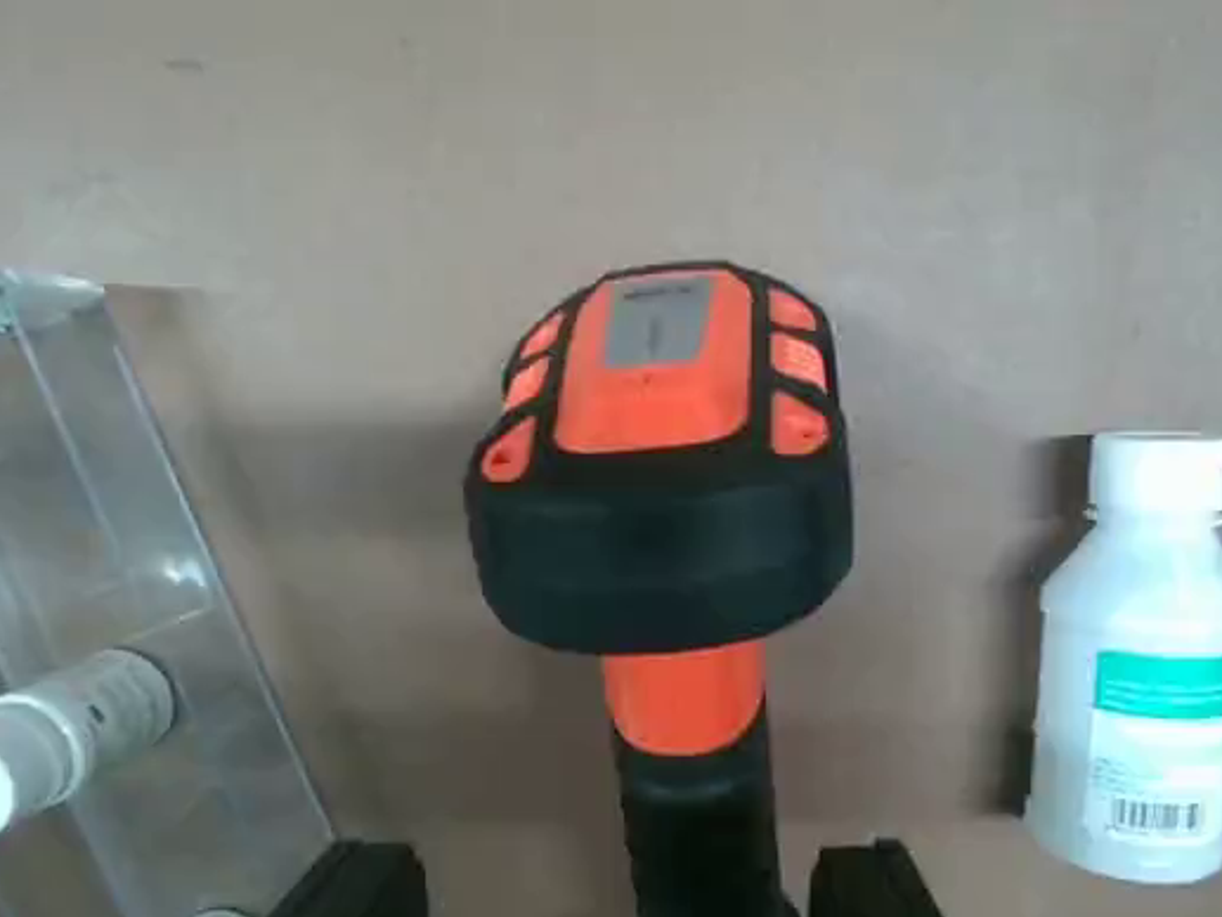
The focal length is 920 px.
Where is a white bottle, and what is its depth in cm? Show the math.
Pixel: (1152, 613)
Edge pixels: (1131, 881), (1165, 433)
Span in the image = sqrt((1165 - 1131)^2 + (881 - 433)^2) = 449 px
Actual span: about 9.9 cm
Depth = focal length * actual span / span in the image = 920 * 9.9 / 449 = 20.3 cm
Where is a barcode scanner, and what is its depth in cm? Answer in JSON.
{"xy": [658, 483], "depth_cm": 14.4}
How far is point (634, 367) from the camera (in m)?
0.166
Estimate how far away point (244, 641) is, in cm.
25.3
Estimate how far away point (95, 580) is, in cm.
25.2
